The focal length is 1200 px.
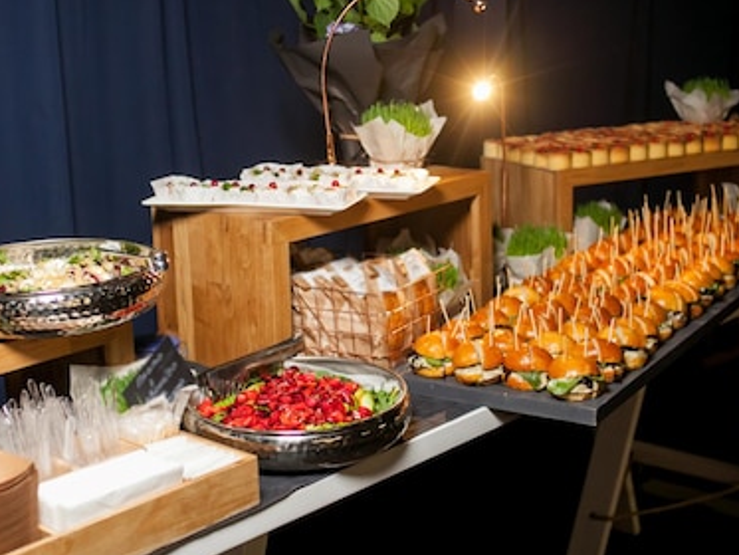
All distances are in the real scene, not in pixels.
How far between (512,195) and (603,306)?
62 centimetres

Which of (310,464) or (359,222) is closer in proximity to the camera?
(310,464)

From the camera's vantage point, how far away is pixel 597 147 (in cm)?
265

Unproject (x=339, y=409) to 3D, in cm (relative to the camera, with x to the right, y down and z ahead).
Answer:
(-4, 17, 160)

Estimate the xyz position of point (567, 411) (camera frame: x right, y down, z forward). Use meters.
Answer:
(0.29, 0.20, 1.77)

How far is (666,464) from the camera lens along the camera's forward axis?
121 inches

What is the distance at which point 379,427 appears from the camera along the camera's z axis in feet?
5.04

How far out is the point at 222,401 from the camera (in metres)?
1.67

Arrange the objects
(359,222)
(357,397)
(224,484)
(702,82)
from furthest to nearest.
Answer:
1. (702,82)
2. (359,222)
3. (357,397)
4. (224,484)

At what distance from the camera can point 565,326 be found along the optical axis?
1993 millimetres

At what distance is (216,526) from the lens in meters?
1.38

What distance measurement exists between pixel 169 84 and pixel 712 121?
1412 millimetres

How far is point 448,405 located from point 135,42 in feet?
3.78

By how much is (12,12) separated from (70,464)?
115 centimetres

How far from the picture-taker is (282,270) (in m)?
1.92

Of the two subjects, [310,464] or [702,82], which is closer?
[310,464]

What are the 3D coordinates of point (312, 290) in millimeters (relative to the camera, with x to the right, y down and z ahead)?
(-95, 21, 1987)

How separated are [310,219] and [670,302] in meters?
0.68

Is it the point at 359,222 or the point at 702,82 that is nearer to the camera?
the point at 359,222

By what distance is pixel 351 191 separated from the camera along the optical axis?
6.48 feet

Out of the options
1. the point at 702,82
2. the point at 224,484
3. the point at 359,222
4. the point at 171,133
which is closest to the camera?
the point at 224,484

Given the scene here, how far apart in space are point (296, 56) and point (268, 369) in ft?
2.53

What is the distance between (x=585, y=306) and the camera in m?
2.11
